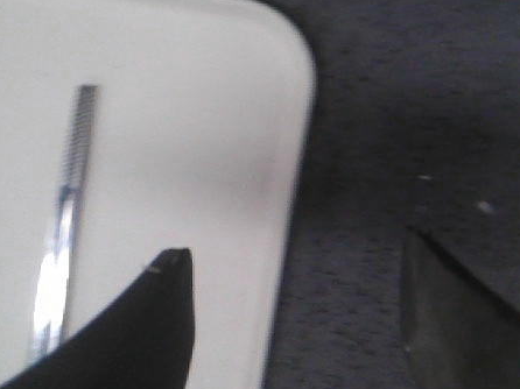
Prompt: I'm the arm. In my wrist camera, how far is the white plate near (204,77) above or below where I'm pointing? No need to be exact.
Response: In the end effector's frame, the white plate near (204,77)'s up/down displacement from the approach line is 0.01 m up.

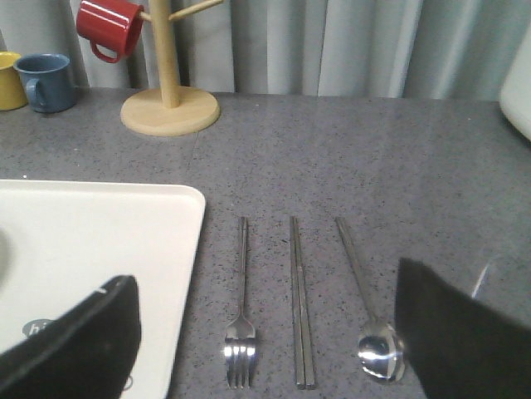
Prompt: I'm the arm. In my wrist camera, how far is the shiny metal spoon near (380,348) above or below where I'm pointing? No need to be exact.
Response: In the end effector's frame, the shiny metal spoon near (380,348)'s up/down displacement from the approach line is 0.16 m down.

